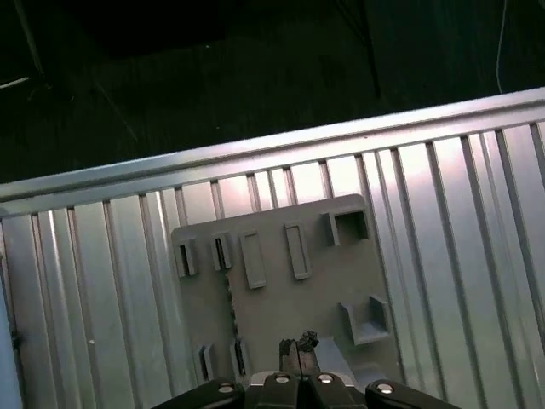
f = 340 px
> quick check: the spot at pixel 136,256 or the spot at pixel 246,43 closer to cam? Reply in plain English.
The spot at pixel 136,256 sits closer.
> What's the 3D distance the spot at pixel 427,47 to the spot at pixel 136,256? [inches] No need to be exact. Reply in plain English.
Straight line: 49 inches.
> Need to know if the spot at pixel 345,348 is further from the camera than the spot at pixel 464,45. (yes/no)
No.
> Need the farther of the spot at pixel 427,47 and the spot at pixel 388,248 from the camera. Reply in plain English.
That's the spot at pixel 427,47.
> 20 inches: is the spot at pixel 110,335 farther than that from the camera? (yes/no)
No.
